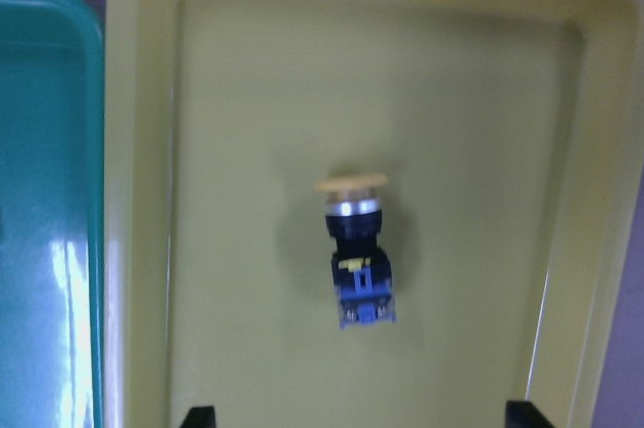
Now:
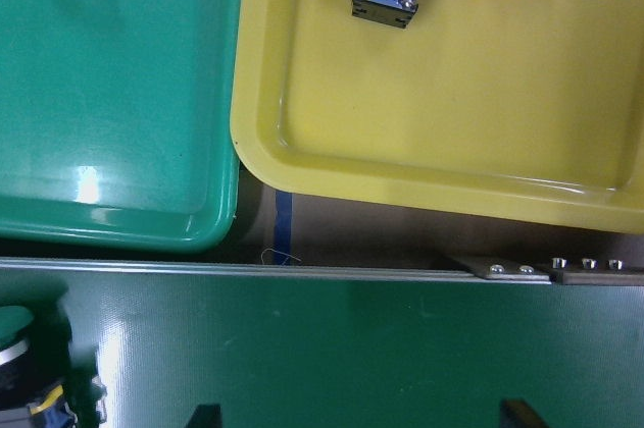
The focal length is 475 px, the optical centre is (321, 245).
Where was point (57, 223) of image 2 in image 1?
out of view
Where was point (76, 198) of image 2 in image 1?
out of view
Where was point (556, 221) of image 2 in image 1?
out of view
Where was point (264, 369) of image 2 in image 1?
out of view
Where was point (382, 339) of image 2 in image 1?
out of view
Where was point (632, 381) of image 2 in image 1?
out of view
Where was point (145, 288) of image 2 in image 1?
out of view
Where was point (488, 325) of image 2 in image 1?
out of view
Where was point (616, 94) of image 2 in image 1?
[490, 414]
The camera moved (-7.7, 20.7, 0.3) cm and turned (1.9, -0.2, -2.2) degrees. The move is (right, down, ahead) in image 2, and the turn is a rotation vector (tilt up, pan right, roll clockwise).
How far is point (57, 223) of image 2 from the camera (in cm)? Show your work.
Same point in image 1: out of view, so can't triangulate
Estimated depth ~ 26.5 cm
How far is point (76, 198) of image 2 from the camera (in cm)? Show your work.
Same point in image 1: out of view, so can't triangulate
Estimated depth ~ 28.3 cm
